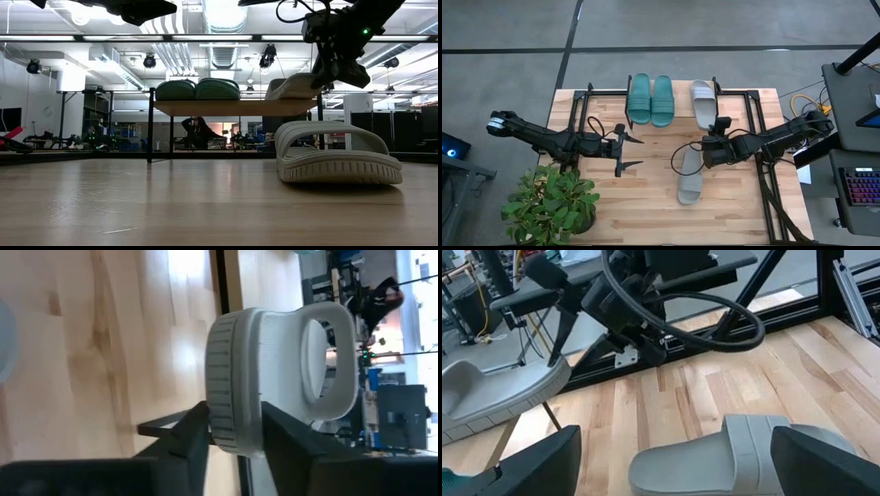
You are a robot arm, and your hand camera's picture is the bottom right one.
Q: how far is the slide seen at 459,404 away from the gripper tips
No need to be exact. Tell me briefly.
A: Roughly 0.34 meters.
